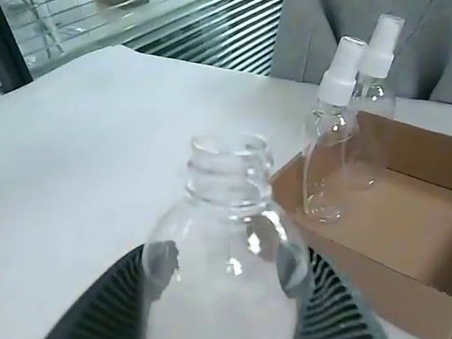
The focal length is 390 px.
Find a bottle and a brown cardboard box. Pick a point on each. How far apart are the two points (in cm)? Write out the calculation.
Bottle: at (226, 267), depth ≈ 10.6 cm
Brown cardboard box: at (419, 238), depth ≈ 30.8 cm
Gap across the image ≈ 14.8 cm
Depth gap = 30.8 − 10.6 = 20.2 cm
Distance = √(gap across the image² + depth gap²) = √(14.8² + 20.2²) = 25.0 cm
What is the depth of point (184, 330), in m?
0.106
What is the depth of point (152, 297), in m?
0.106
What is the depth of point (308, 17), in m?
0.484
